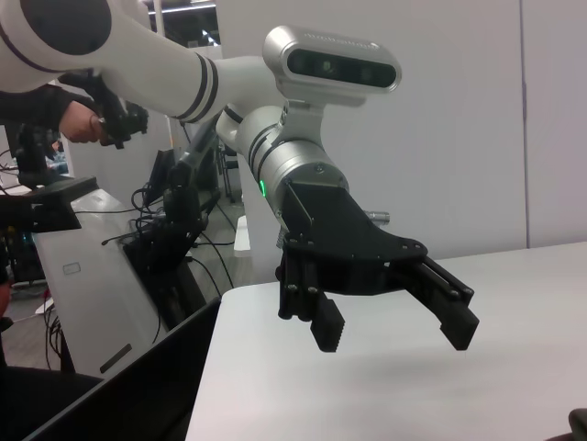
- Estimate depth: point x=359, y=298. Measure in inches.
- Looks like 27.0 in.
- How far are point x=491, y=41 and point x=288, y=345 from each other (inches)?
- The distance is about 18.7 in.
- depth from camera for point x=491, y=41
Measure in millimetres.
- I'd say 734 mm.
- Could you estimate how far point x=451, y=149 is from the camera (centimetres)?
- Depth: 76.8 cm.
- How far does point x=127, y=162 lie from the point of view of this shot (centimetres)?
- 244.0 cm from the camera.
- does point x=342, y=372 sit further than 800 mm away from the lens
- No.
